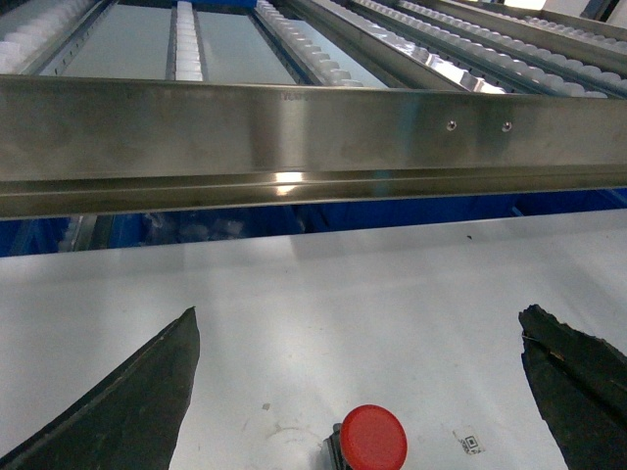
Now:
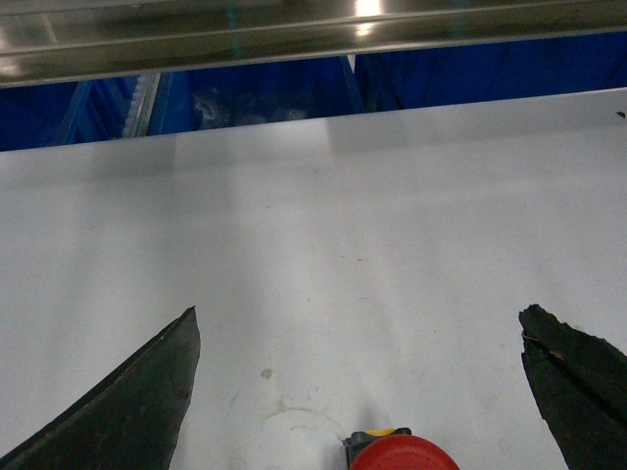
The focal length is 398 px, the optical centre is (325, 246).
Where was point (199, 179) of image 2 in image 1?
[203, 276]
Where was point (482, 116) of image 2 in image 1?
[390, 235]
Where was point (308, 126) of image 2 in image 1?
[277, 240]
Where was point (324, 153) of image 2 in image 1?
[290, 258]
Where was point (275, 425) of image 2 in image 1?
[275, 440]
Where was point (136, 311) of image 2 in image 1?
hidden
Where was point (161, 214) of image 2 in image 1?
[177, 301]
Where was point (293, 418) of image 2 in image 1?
[287, 434]
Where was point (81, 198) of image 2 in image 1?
[112, 289]
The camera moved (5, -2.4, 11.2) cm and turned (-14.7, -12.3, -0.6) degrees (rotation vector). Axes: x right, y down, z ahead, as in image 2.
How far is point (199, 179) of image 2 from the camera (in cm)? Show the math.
Match in image 1: (203, 276)
Lens distortion: small
With the camera's turn undone = (203, 276) rotated by (14.7, 12.3, 0.6) degrees = (292, 173)
Disparity in x = 292 - 199 = 93 px
Pixels from centre = 292 - 325 = -33 px
Depth = (focal length * move right - pixels from centre * move ahead) / disparity = (398 * 5 - (-33) * 11.2) / 93 = (1990 - (-369.6)) / 93 = 2359.6 / 93 = 25.4 cm
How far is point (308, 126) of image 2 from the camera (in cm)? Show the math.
Match in image 1: (277, 240)
Lens distortion: small
With the camera's turn undone = (277, 240) rotated by (14.7, 12.3, 0.6) degrees = (364, 135)
Disparity in x = 364 - 308 = 56 px
Pixels from centre = 364 - 325 = 39 px
Depth = (focal length * move right - pixels from centre * move ahead) / disparity = (398 * 5 - 39 * 11.2) / 56 = (1990 - 436.8) / 56 = 1553.2 / 56 = 27.7 cm
